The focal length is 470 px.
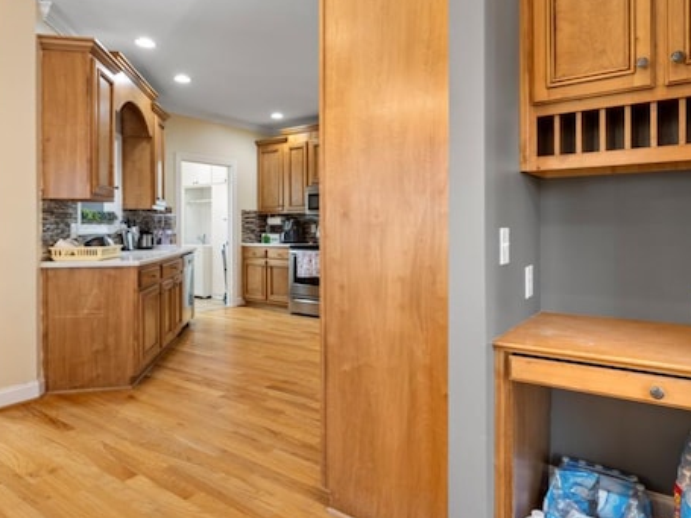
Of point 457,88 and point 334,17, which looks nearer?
point 457,88

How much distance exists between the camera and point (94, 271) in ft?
11.1

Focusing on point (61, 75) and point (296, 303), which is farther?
point (296, 303)

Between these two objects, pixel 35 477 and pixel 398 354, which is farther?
pixel 35 477

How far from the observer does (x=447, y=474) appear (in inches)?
61.7

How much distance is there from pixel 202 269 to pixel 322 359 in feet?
20.0

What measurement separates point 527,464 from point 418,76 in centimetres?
142

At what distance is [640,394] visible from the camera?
1.31 metres

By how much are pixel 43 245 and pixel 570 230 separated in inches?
135

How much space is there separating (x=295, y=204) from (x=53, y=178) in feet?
11.8

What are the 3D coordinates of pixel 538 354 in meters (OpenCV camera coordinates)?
(0.60, 0.30, 1.44)

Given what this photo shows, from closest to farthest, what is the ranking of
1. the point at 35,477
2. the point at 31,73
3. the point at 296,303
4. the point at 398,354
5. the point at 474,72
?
the point at 474,72
the point at 398,354
the point at 35,477
the point at 31,73
the point at 296,303

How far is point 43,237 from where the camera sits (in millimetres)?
3452

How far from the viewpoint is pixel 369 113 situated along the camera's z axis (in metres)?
1.69

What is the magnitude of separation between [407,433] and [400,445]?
0.06 m

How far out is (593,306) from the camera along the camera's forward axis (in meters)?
1.86

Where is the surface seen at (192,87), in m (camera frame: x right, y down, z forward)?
(-1.67, -1.89, 5.19)

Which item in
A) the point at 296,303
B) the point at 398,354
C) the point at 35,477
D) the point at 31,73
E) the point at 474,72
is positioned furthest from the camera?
the point at 296,303

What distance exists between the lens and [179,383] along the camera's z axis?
3.57 meters

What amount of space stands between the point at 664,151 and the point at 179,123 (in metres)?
5.83

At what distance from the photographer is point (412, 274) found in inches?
63.8

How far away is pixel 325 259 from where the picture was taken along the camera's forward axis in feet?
6.13

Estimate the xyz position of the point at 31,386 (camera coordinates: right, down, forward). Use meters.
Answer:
(-2.06, 0.84, 3.26)
